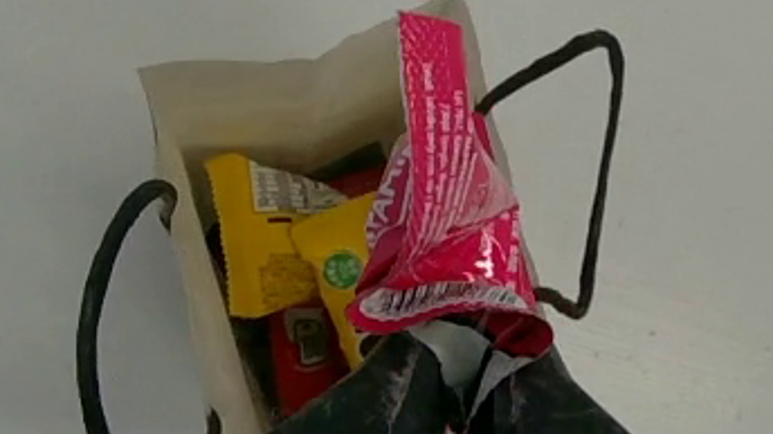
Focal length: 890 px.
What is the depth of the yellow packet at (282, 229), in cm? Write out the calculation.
True size ≈ 5.3 cm
Opposite edges: (273, 169), (294, 304)
Size in the image = √((294 - 273)² + (304 - 169)²) = 137 px
Depth = focal length × true size / size in the image = 890 × 5.3 / 137 = 34.4 cm
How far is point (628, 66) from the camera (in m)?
0.510
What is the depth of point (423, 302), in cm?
11.8
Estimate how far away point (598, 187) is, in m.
0.493
